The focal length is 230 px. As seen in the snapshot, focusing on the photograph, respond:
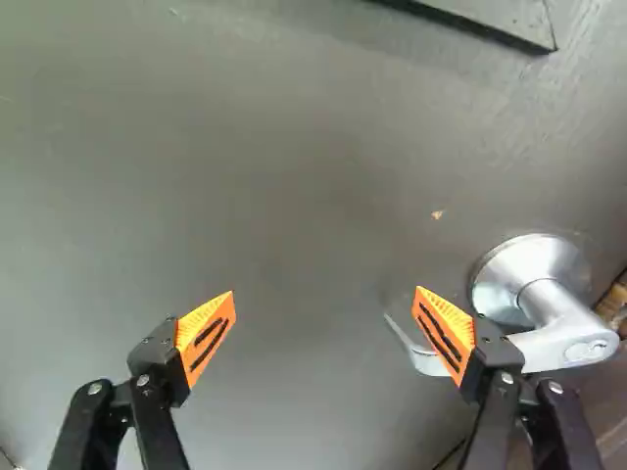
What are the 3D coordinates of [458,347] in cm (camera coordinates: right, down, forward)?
(7.4, 5.6, 12.6)

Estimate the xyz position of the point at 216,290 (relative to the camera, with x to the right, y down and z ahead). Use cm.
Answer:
(-9.3, 4.0, 20.7)

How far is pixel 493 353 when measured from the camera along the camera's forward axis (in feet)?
0.361

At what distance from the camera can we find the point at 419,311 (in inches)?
6.73

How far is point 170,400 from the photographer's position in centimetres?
11.1

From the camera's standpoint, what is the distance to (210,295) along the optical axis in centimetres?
20.5

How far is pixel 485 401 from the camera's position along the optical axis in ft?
0.313

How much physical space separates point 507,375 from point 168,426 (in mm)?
145

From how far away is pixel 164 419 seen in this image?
0.291ft

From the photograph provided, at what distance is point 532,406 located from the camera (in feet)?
0.323

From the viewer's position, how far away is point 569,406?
91 millimetres

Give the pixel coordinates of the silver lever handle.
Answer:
(560, 331)
